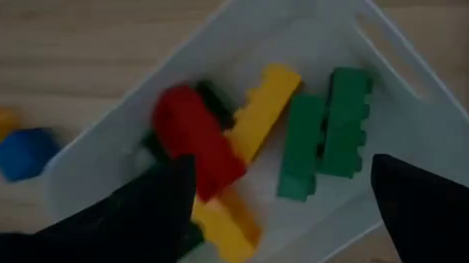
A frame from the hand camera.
If the image were wrongly displayed as its mirror image, which way would one look from the yellow block @ (267,97) to find the red block @ (185,123), right or left?
Answer: Right
A guess about which side of the red block @ (185,123) the yellow block @ (267,97) is on turned out incorrect. Which side was guessed, right or left?
Answer: Left
